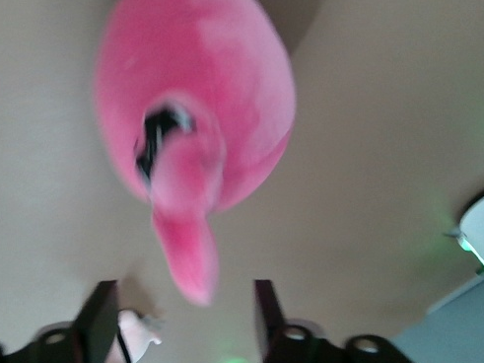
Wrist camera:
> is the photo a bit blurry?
yes, it's blurry
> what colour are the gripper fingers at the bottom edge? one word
black
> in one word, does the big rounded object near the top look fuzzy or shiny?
fuzzy
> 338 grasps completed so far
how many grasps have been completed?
338 grasps
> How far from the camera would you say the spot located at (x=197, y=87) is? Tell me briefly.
Roughly 212 millimetres from the viewpoint.
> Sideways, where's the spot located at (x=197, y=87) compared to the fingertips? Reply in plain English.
4 millimetres right to line up with the spot located at (x=197, y=87).
